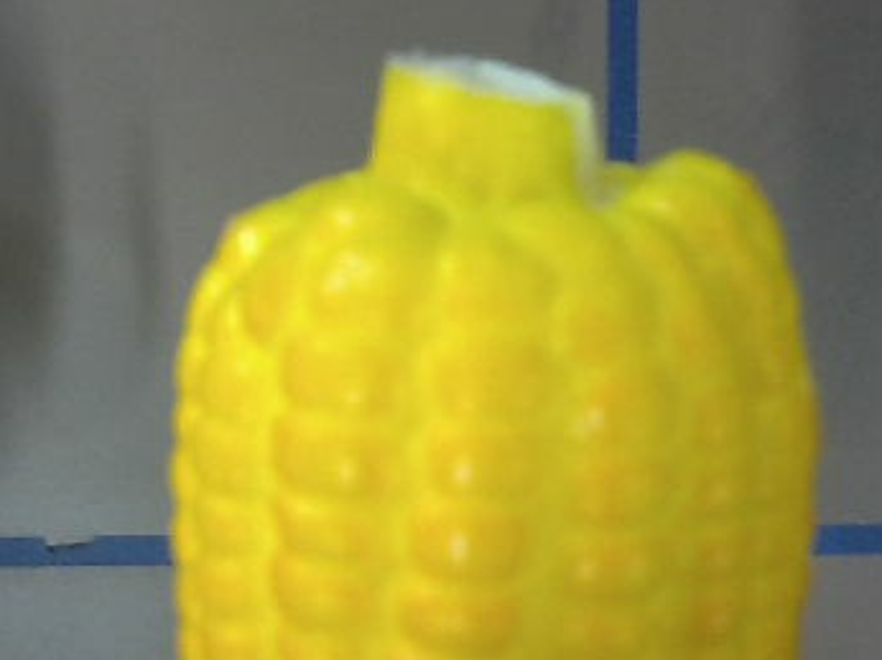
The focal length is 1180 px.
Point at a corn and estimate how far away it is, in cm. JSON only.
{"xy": [493, 472], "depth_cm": 10.1}
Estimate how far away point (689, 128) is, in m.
0.378
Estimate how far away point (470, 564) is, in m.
0.101
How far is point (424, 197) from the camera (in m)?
0.112
